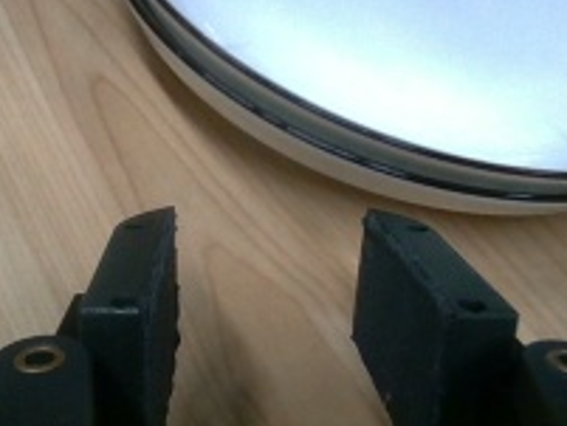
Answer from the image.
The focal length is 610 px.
How far is the point at [4, 66] from where the picture was taken, in mm? -> 157
Estimate how far from the lens the point at [15, 224] is. In mm, please. -> 133
How far off is the point at [370, 286] from whoever took this picture, in mm? -> 100
The point at [255, 55] from the point at [15, 224], distance, in mm? -> 75
